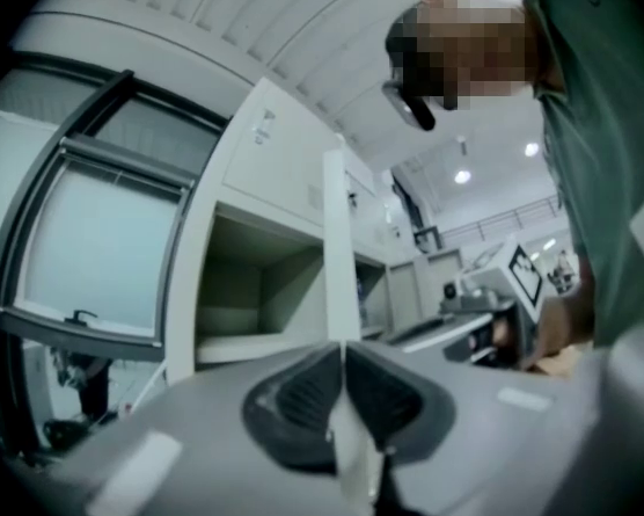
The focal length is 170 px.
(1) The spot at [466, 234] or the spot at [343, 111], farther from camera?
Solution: the spot at [466, 234]
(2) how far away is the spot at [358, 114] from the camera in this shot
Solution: 1.34 m
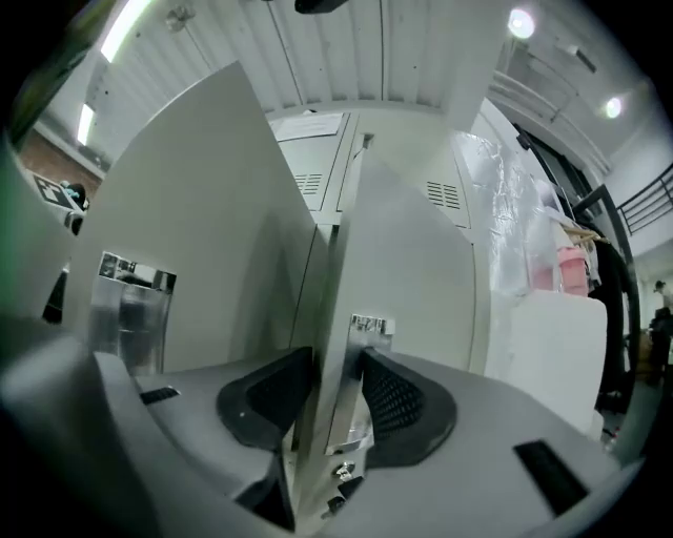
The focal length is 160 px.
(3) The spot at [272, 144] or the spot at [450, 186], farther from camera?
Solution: the spot at [450, 186]
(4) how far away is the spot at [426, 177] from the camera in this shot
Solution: 0.28 m
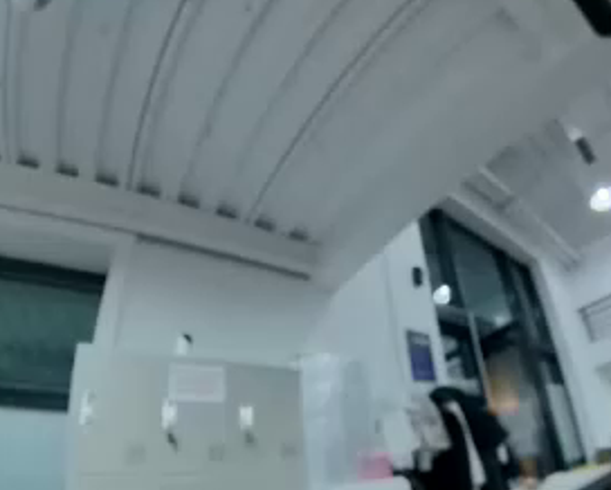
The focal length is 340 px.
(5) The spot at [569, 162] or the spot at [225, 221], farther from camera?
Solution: the spot at [569, 162]
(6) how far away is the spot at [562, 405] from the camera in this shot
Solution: 3.69 m
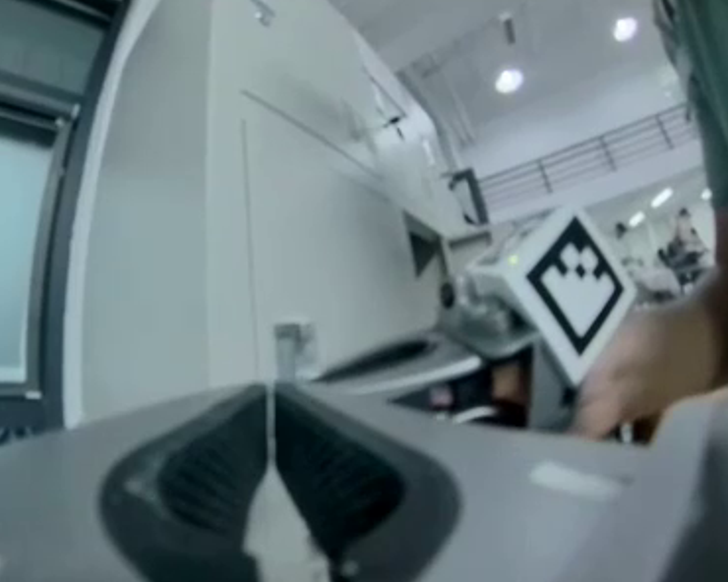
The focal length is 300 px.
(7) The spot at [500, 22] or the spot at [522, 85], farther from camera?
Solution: the spot at [522, 85]
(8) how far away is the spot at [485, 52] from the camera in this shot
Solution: 4.33 m
